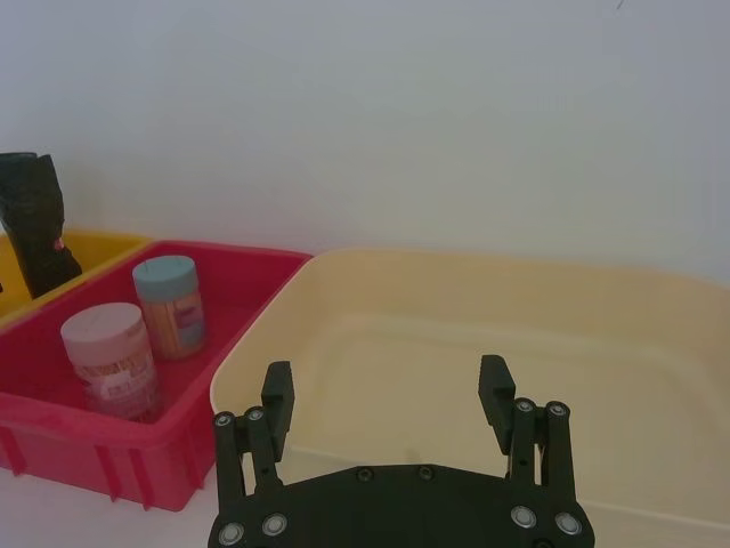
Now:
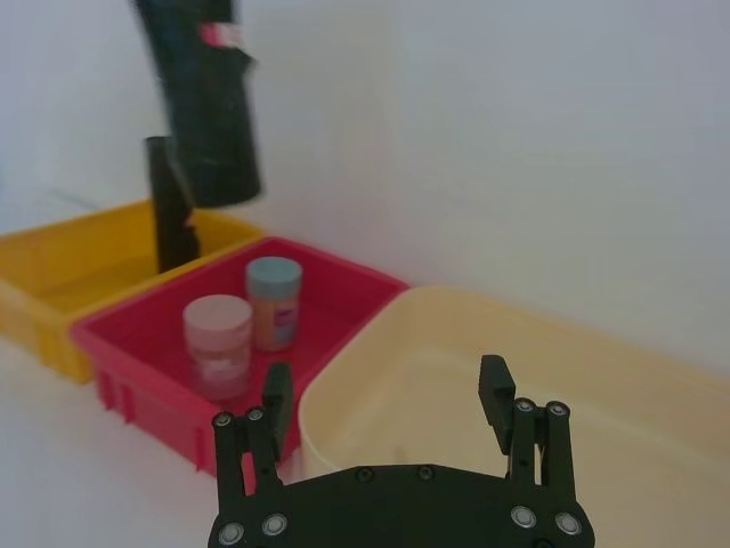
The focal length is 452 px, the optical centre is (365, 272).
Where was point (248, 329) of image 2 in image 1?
[142, 332]
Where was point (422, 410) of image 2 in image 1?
[352, 374]
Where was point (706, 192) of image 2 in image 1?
[562, 100]
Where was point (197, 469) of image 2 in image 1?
[113, 499]
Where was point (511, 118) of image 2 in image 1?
[372, 63]
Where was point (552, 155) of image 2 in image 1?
[419, 93]
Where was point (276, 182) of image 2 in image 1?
[150, 181]
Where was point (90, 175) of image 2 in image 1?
out of view
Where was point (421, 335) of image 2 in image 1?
[336, 302]
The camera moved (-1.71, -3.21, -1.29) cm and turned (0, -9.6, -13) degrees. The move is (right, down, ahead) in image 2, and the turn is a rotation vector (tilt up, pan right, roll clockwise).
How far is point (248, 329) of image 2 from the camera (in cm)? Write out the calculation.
Match in image 1: (142, 332)
Lens distortion: small
Corrected for the turn = (142, 332) rotated by (0, 9.6, 13) degrees = (222, 288)
Shift in y = 288 - 329 = -41 px
Pixels from centre = 288 - 272 = 16 px
Depth = (focal length * move down - pixels from centre * move ahead) / shift = (452 * (-3.21) - 16 * (-1.29)) / (-41) = (-1450.92 - (-20.64)) / (-41) = -1430.28 / (-41) = 34.9 cm
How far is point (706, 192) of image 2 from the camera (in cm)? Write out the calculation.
Match in image 1: (562, 100)
Lens distortion: small
Corrected for the turn = (562, 100) rotated by (0, 9.6, 13) degrees = (699, 145)
Shift in y = 145 - 192 = -47 px
Pixels from centre = 145 - 272 = -127 px
Depth = (focal length * move down - pixels from centre * move ahead) / shift = (452 * (-3.21) - (-127) * (-1.29)) / (-47) = (-1450.92 - 163.83) / (-47) = -1614.75 / (-47) = 34.4 cm
